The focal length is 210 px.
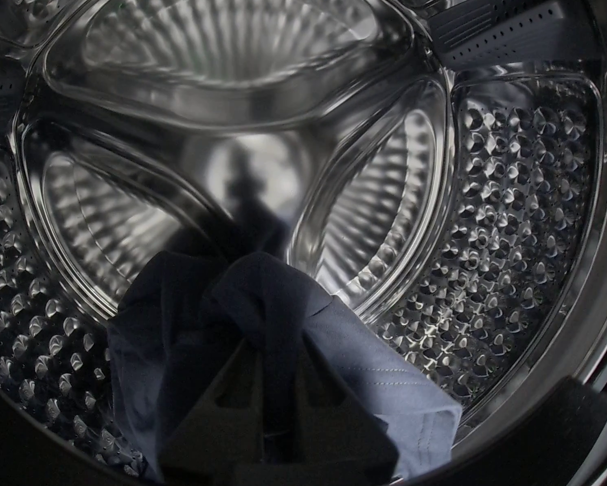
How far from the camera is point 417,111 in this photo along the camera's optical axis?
0.657 ft

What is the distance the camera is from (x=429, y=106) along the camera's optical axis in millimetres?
199

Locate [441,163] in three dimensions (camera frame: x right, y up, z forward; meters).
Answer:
(0.182, 0.096, 0.237)

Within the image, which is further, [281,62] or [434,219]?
[434,219]

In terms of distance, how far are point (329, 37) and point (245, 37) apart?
0.079m

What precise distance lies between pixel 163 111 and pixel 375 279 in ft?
1.009

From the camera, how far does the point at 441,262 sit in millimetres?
252

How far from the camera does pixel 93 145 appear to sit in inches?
4.36

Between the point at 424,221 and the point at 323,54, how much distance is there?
23.7 centimetres

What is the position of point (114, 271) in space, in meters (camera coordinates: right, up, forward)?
(-0.189, -0.035, 0.163)

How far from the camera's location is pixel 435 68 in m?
0.169

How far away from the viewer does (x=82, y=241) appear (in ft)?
0.449

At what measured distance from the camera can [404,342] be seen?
24.7 centimetres

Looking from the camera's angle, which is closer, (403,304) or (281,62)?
(281,62)

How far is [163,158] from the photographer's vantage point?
0.436 feet

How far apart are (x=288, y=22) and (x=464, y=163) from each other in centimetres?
24.7

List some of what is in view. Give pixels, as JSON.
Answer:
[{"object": "drum", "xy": [535, 190]}, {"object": "blue garment", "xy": [372, 370]}]

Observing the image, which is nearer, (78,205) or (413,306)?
(78,205)
